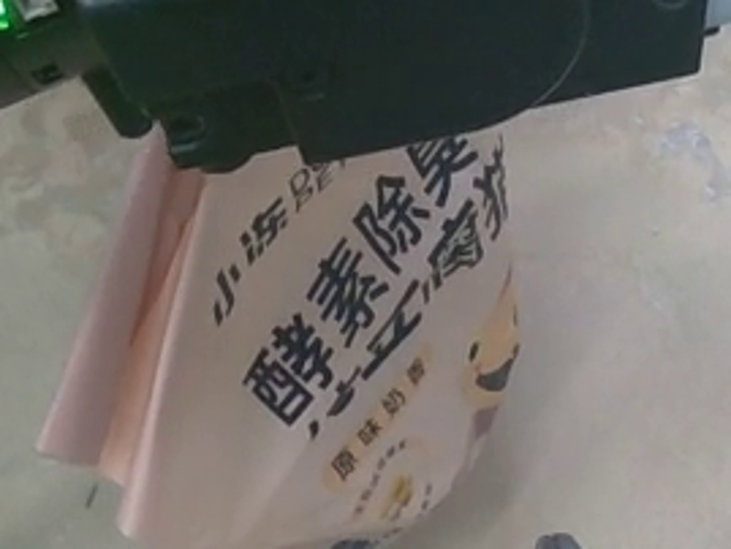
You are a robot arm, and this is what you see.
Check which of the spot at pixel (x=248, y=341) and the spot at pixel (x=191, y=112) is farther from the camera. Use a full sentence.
Comparing how far the spot at pixel (x=248, y=341) and the spot at pixel (x=191, y=112) are from the camera, the farther is the spot at pixel (x=248, y=341).
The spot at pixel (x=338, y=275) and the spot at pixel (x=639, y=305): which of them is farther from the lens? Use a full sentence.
Looking at the spot at pixel (x=338, y=275) and the spot at pixel (x=639, y=305), the one further back is the spot at pixel (x=639, y=305).
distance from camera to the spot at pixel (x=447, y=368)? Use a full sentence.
Seen from the camera, the spot at pixel (x=447, y=368) lies at a depth of 342mm.
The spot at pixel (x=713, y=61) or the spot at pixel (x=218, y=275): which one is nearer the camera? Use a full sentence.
From the camera's viewpoint, the closer of the spot at pixel (x=713, y=61) and the spot at pixel (x=218, y=275) is the spot at pixel (x=218, y=275).
